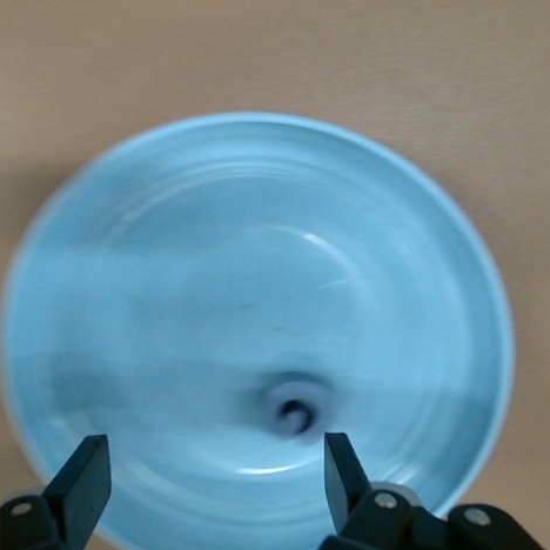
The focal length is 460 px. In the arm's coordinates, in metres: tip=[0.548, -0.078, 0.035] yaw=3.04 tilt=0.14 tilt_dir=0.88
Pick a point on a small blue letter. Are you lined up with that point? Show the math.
Small blue letter: pixel (293, 410)
Where the gripper would land: (227, 399)
Offset right in the image ≈ 0.029 m
Offset up in the image ≈ -0.002 m
Image right, in the arm's axes = (cos(yaw), sin(yaw)) = (cos(3.04), sin(3.04)) = (-0.995, 0.101)
Image up, in the arm's axes = (-sin(yaw), cos(yaw)) = (-0.101, -0.995)
Move = offset right × image right + offset up × image up = 0.029 × (-0.995, 0.101) + (-0.002) × (-0.101, -0.995) = (-0.029, 0.005) m
Target = tip + move = (0.548, -0.078) + (-0.029, 0.005) = (0.519, -0.073) m
Distance to move = √((-0.029)² + 0.005²) = 0.029 m
Lined up (within 0.02 m)? 0.029 ≥ 0.02, so no
